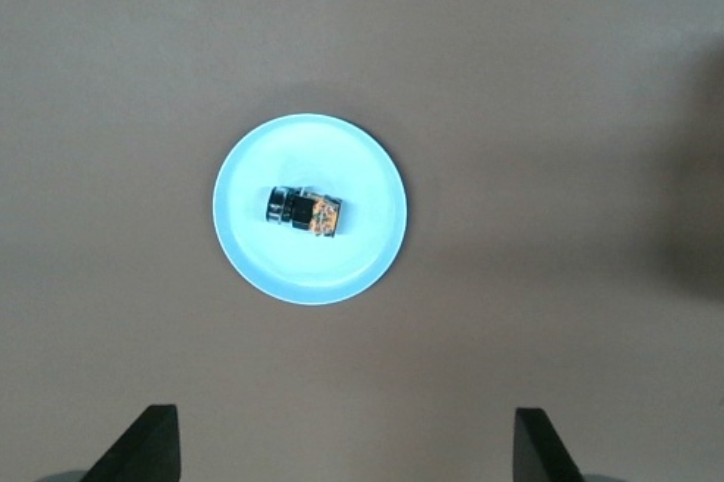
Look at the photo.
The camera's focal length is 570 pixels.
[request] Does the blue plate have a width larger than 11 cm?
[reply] yes
